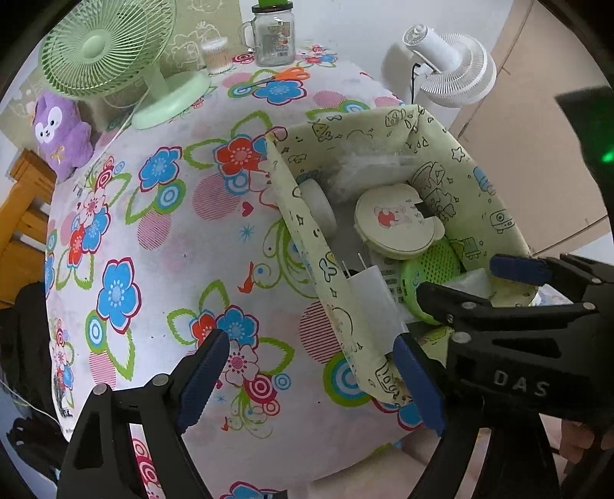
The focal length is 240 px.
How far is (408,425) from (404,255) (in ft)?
0.559

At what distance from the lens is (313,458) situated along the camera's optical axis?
0.577ft

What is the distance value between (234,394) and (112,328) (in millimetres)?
175

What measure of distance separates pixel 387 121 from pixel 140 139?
39.0 centimetres

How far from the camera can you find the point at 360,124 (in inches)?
6.50

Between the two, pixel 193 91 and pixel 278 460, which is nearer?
pixel 278 460

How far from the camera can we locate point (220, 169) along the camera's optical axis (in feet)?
0.842

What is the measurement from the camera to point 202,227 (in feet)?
0.779

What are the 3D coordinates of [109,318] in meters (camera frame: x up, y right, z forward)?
(-0.062, -0.246, 0.208)

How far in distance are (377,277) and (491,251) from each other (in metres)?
0.115

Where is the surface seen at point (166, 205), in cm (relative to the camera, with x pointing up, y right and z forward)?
(7.8, -17.7, 24.6)

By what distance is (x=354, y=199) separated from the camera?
19.8 cm

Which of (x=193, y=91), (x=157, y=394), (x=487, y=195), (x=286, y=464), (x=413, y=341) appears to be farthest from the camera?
(x=193, y=91)

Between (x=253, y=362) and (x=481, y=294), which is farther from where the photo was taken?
(x=253, y=362)

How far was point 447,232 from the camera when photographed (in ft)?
0.674

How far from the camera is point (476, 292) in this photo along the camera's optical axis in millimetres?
162

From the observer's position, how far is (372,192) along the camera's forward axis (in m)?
0.199
